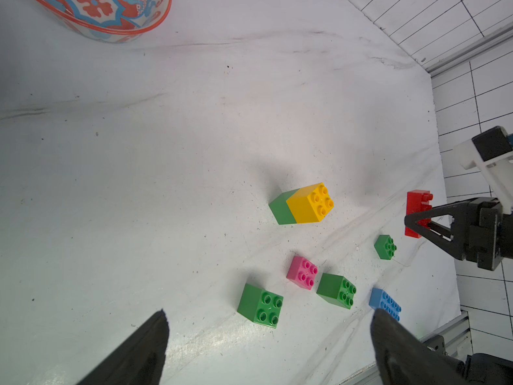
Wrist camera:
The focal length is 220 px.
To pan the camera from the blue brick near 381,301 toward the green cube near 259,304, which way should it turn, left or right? left
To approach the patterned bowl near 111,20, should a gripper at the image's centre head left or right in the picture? left
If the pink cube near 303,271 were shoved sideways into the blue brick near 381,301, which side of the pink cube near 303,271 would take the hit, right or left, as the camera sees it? right
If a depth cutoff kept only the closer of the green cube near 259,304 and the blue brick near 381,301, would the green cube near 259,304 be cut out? no
